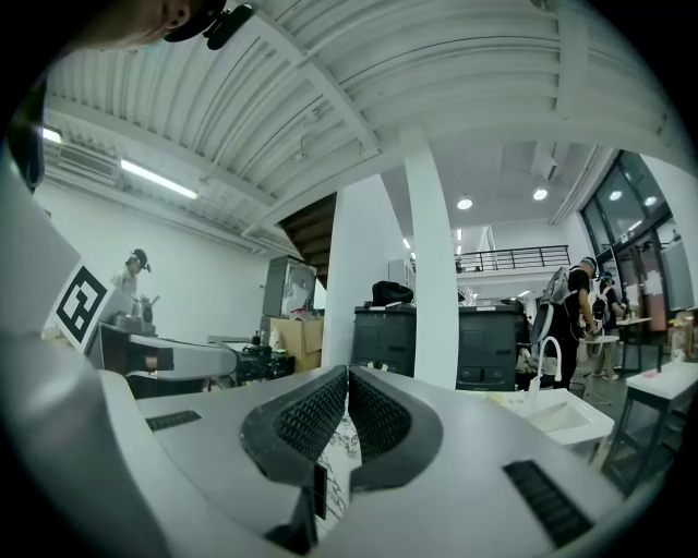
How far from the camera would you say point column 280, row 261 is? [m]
Point column 280, row 261 sits about 2.149 m away.
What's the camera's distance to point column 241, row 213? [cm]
Depth: 249.6 cm.
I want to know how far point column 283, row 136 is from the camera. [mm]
Around 1259 mm.
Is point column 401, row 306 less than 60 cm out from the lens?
No
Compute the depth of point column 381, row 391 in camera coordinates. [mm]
Close to 75 mm.
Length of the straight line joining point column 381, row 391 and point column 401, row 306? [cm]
Somewhere around 114.2 cm.
